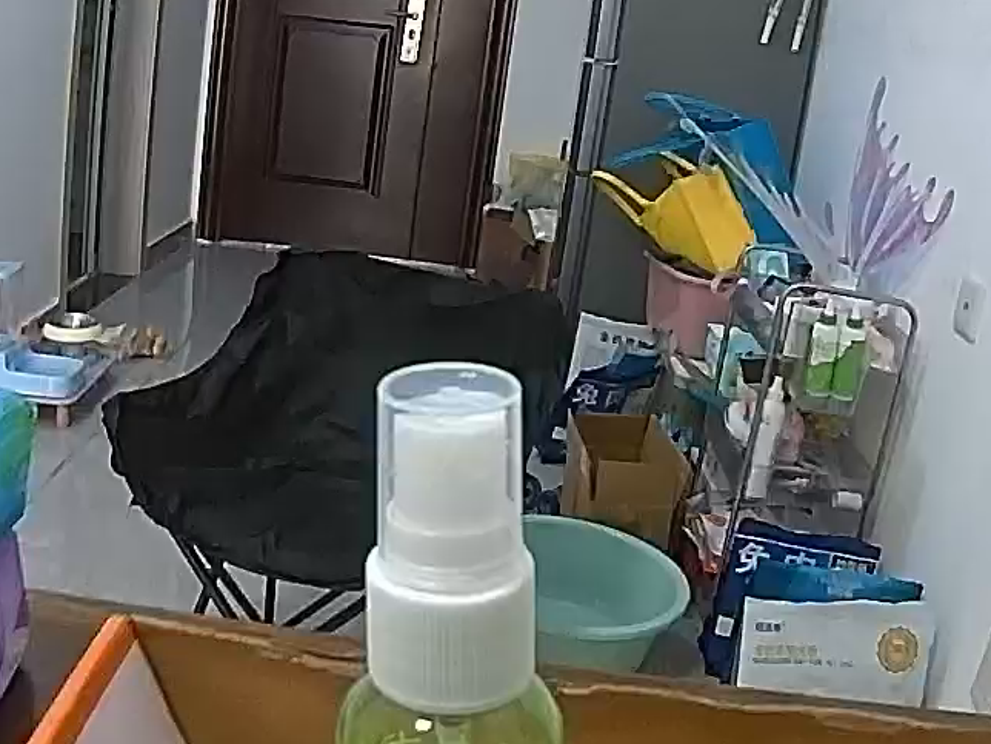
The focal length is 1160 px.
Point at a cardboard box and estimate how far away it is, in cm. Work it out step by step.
Position in the image: (625, 479)
Opposite edges: (567, 457), (684, 491)
Apparent size = sqrt((684 - 567)**2 + (491 - 457)**2) = 122 px
Real size ~ 23.7 cm
Depth = focal length * real size / apparent size = 1160 * 23.7 / 122 = 225.3 cm
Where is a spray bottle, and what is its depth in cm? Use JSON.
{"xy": [445, 729], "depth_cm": 13.7}
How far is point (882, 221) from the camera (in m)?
2.079
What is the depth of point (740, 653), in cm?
160.9
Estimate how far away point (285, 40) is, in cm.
433.3
